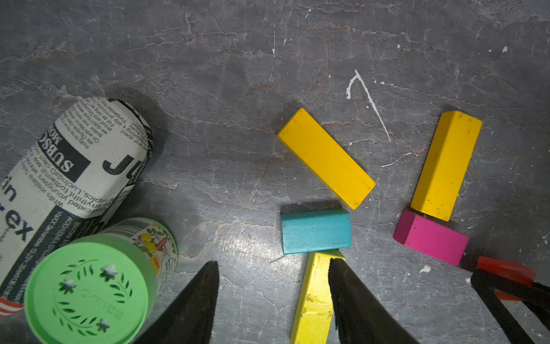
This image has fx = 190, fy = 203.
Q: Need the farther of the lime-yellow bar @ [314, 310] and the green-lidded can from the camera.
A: I think the lime-yellow bar.
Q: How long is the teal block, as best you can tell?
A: Roughly 2.4 inches.
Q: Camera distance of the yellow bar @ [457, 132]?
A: Roughly 6.8 inches from the viewpoint.
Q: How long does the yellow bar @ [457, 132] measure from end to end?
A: Roughly 3.6 inches at its longest.
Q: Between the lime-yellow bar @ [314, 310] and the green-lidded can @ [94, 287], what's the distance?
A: It's about 6.4 inches.
